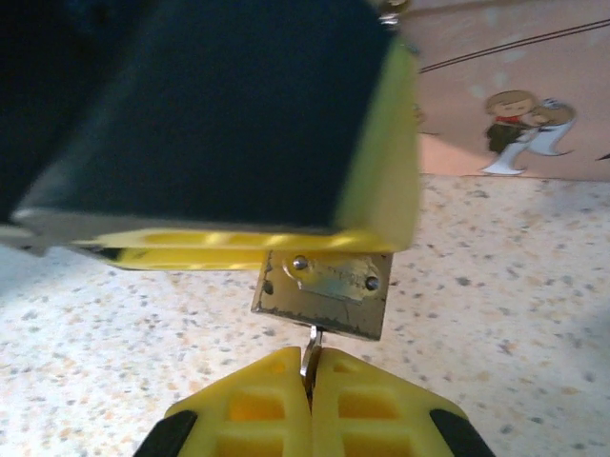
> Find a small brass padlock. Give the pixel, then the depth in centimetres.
(324, 293), 8cm
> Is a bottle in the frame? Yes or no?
no
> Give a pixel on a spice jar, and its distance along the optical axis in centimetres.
I don't see a spice jar.
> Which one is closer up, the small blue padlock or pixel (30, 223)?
I don't see a small blue padlock.
